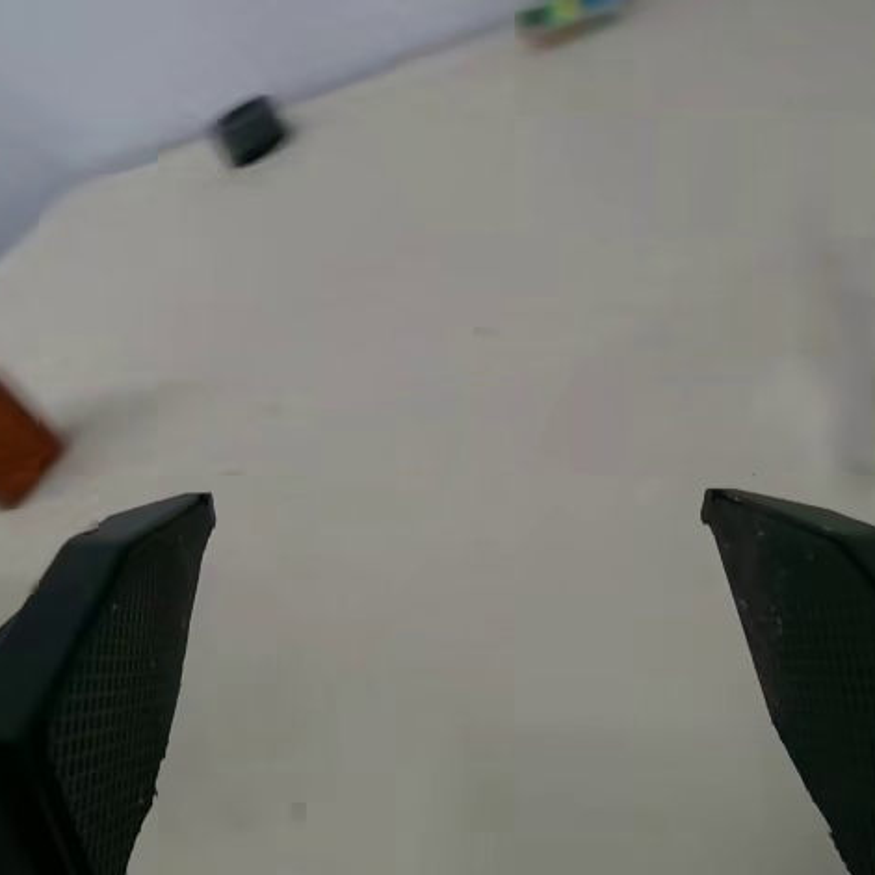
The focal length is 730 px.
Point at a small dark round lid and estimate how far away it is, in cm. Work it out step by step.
Position in the image: (249, 130)
Opposite edges: (222, 148), (275, 117)
Apparent size = √((275 - 222)² + (148 - 117)²) = 61 px
Actual size ≈ 5.1 cm
Depth = focal length × actual size / apparent size = 730 × 5.1 / 61 = 61.0 cm
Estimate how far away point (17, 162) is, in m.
0.83
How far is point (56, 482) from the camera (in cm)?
38.1
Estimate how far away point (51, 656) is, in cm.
6.1
